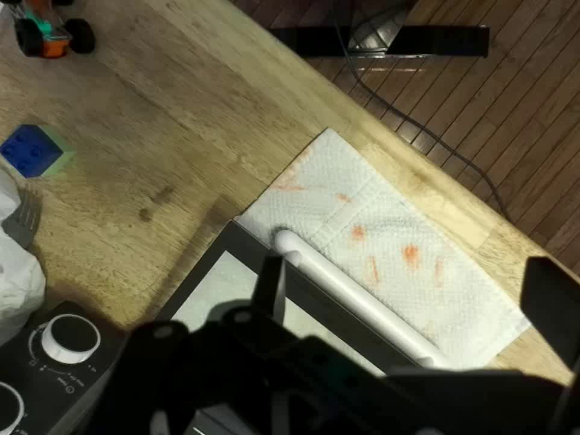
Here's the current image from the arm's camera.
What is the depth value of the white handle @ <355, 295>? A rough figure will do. 393 mm
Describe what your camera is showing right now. A wooden table seen from above holds a black appliance with a white handle and knobs, a paper towel with orange stains, a blue toy brick, a fork and part of a small wheeled toy, with a wooden floor beyond the table's edge.
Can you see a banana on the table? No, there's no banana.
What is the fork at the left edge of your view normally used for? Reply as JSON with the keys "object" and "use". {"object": "fork", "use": "picking up and eating food"}
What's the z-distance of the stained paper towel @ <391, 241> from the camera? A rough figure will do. 410 mm
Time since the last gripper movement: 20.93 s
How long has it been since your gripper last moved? My gripper last moved 20.93 seconds ago.
